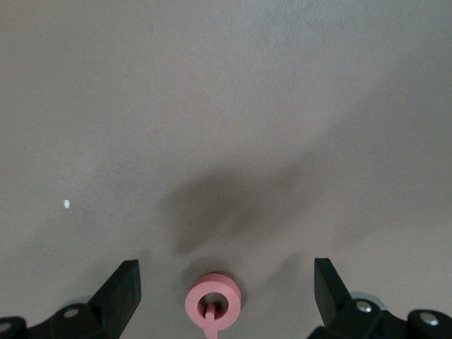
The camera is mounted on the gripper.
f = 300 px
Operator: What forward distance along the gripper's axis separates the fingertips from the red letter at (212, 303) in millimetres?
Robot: 15 mm
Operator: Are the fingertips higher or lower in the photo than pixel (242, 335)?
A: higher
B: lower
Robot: A
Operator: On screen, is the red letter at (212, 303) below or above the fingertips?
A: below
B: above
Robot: A
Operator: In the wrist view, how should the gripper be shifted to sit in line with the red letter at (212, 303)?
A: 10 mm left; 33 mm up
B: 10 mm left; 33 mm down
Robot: B
